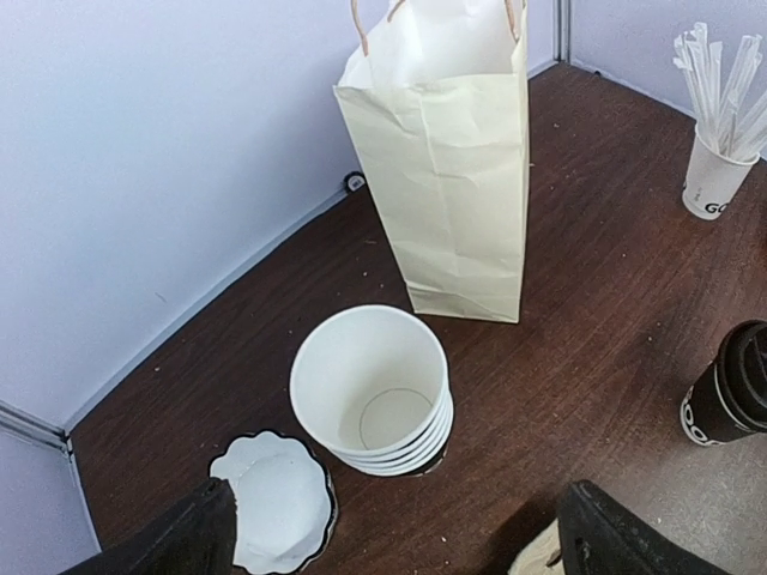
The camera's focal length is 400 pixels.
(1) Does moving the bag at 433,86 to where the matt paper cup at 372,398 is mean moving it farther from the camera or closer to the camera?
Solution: farther
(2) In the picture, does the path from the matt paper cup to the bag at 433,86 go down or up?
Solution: up
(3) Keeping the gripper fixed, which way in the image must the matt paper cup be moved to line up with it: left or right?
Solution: right
